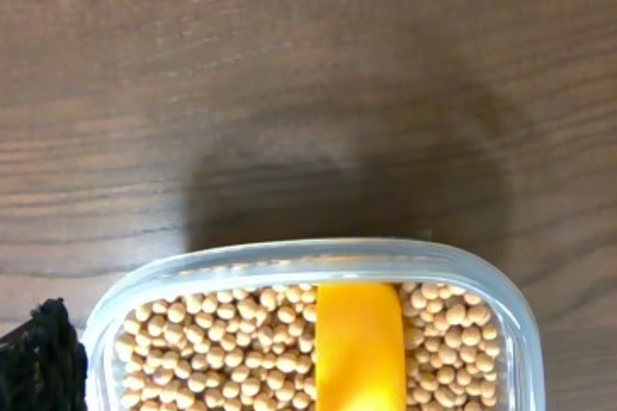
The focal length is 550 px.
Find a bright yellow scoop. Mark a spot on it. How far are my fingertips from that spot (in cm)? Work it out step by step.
Where the fingertips would meet: pixel (333, 340), depth: about 9.5 cm
Bright yellow scoop: pixel (361, 326), depth: about 18.8 cm
Ahead = object depth - fingertip depth = 18.8 - 9.5 = 9.3 cm
Right of the fingertips: about 0.9 cm
Down from the fingertips: about 3.0 cm
Distance = sqrt(ahead^2 + right^2 + down^2) = sqrt(9.3^2 + 0.9^2 + 3.0^2) = 9.8 cm
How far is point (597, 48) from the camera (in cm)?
23.9
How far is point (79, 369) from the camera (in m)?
0.096
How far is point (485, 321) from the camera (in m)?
0.195
